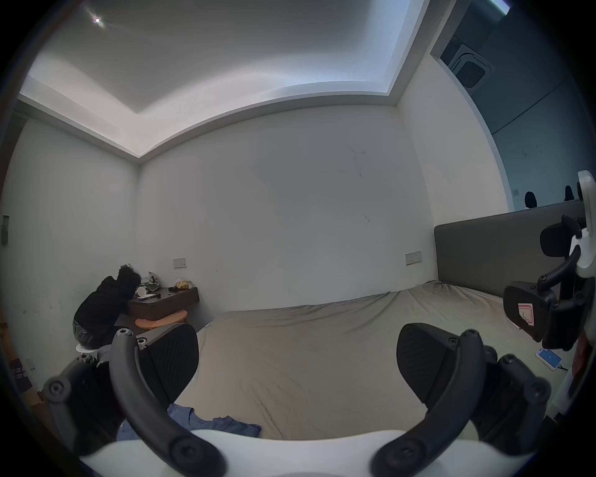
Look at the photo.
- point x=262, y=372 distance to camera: 59.9 cm
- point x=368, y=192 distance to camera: 140.4 cm
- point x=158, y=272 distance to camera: 153.7 cm
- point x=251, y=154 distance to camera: 148.9 cm
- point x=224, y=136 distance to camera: 152.2 cm
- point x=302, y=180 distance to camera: 144.7 cm
